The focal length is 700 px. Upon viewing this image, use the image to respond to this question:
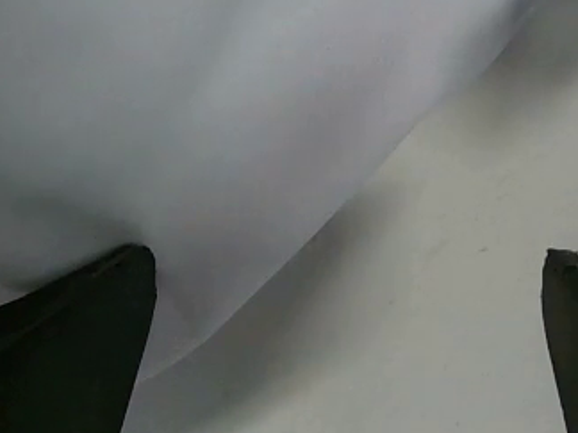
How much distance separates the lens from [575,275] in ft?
0.40

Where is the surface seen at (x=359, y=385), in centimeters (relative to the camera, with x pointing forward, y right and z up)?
(22.4, 2.3, -5.4)

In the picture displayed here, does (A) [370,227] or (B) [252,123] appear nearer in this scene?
(B) [252,123]

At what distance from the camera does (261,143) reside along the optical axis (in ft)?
0.52

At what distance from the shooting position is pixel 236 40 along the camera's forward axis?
0.481ft

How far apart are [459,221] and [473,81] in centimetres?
4.8

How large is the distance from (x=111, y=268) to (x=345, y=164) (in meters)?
0.07

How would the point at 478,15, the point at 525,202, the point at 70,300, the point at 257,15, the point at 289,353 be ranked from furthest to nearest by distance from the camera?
1. the point at 525,202
2. the point at 289,353
3. the point at 478,15
4. the point at 257,15
5. the point at 70,300

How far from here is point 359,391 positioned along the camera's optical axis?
0.23 meters

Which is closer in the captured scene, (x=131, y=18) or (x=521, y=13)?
(x=131, y=18)

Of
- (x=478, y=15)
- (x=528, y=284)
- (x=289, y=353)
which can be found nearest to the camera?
(x=478, y=15)

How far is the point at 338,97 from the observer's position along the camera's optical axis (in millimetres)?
165

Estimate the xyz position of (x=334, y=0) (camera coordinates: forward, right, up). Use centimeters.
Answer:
(15.4, 1.0, 4.8)

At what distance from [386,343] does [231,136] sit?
0.10 metres

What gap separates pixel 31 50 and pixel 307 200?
0.243 feet

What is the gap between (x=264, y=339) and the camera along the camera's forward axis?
192 mm

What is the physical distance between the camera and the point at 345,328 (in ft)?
0.69

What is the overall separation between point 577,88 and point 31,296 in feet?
0.61

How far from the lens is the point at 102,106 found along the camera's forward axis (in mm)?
137

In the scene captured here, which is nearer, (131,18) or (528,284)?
(131,18)

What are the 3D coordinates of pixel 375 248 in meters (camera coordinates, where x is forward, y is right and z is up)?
(0.202, 0.025, -0.009)

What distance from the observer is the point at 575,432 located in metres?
0.12

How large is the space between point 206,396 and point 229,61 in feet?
0.29
